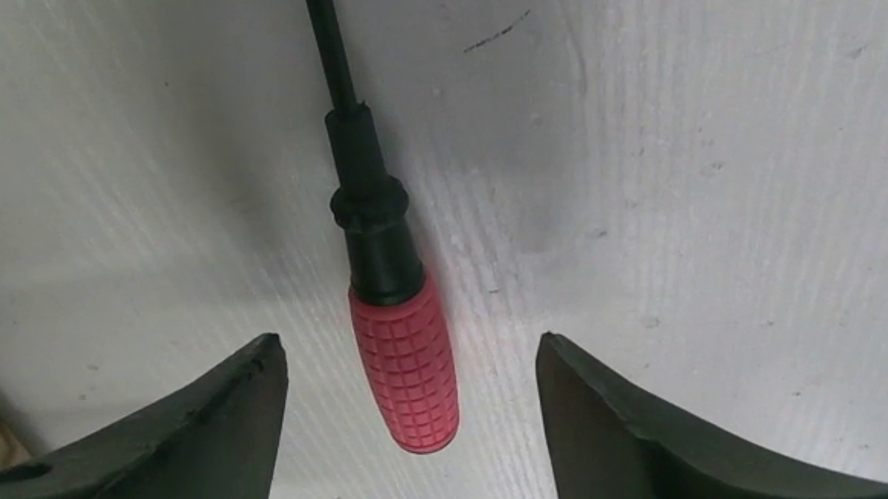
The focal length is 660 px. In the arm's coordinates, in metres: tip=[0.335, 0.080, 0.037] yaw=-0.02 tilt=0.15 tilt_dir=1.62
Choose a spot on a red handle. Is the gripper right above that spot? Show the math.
Red handle: pixel (402, 334)
Going straight down, the gripper lands at: (413, 339)
Offset right in the image ≈ -0.002 m
Offset up in the image ≈ 0.002 m
Image right, in the arm's axes = (cos(yaw), sin(yaw)) = (cos(-0.02), sin(-0.02)) = (1.000, -0.020)
Image up, in the arm's axes = (-sin(yaw), cos(yaw)) = (0.020, 1.000)
Move = offset right × image right + offset up × image up = -0.002 × (1.000, -0.020) + 0.002 × (0.020, 1.000) = (-0.002, 0.002) m
Goal = tip + move = (0.335, 0.080) + (-0.002, 0.002) = (0.333, 0.082) m
Length of the move = √((-0.002)² + 0.002²) = 0.003 m
Lined up (within 0.02 m)? 0.003 < 0.02, so yes
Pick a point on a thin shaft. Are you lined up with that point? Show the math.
Thin shaft: pixel (325, 37)
Going straight down, the gripper lands at: (413, 339)
Offset right in the image ≈ -0.015 m
Offset up in the image ≈ 0.065 m
Image right, in the arm's axes = (cos(yaw), sin(yaw)) = (cos(-0.02), sin(-0.02)) = (1.000, -0.020)
Image up, in the arm's axes = (-sin(yaw), cos(yaw)) = (0.020, 1.000)
Move = offset right × image right + offset up × image up = -0.015 × (1.000, -0.020) + 0.065 × (0.020, 1.000) = (-0.014, 0.065) m
Goal = tip + move = (0.335, 0.080) + (-0.014, 0.065) = (0.321, 0.145) m
Length of the move = √((-0.014)² + 0.065²) = 0.066 m
Lined up (within 0.02 m)? 0.066 ≥ 0.02, so no
